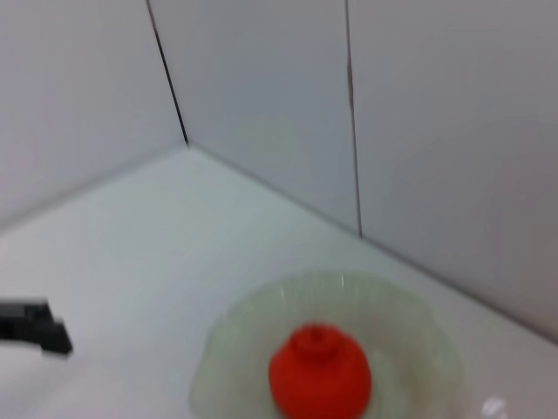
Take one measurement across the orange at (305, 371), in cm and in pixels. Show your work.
Real size ≈ 8.5 cm
Edges: (268, 371), (370, 371)
Apparent size = 370 − 268 = 102 px
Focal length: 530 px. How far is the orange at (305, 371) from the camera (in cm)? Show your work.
Depth = focal length × real size / apparent size = 530 × 8.5 / 102 = 44.2 cm
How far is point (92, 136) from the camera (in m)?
0.801
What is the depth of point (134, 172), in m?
0.849
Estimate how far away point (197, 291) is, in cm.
60.4
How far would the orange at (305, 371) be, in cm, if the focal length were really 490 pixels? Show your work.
Depth = focal length × real size / apparent size = 490 × 8.5 / 102 = 40.8 cm
